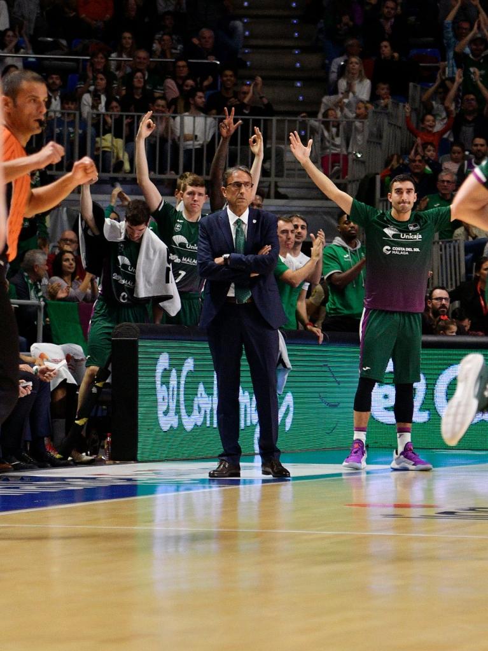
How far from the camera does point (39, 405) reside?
18.2 m

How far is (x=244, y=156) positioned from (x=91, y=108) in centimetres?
229

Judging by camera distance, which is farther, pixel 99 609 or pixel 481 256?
pixel 481 256

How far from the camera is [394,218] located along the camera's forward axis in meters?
18.7

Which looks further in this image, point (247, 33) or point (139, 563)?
point (247, 33)

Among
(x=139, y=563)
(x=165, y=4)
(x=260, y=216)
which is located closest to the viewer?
(x=139, y=563)

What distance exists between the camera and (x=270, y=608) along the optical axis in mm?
6437

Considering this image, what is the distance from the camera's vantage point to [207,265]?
1600 cm

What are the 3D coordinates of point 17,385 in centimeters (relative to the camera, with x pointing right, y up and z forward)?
(-95, -25, 969)

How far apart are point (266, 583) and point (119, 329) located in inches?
456

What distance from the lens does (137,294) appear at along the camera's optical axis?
759 inches

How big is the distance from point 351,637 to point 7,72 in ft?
92.2

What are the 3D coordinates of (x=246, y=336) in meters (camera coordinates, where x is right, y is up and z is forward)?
(0.02, -0.08, 15.83)

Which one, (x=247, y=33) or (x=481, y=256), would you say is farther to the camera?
(x=247, y=33)

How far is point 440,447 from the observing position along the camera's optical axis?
24437mm

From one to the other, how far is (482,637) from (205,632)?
688mm

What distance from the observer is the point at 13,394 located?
9.64 m

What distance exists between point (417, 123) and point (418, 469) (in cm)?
1899

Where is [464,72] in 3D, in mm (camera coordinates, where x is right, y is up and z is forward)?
(3519, 4048, 37000)

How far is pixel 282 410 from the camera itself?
886 inches

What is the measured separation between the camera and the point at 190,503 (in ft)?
40.9

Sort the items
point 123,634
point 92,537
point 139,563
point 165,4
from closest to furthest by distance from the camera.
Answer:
point 123,634, point 139,563, point 92,537, point 165,4

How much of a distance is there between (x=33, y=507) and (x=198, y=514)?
0.97 m
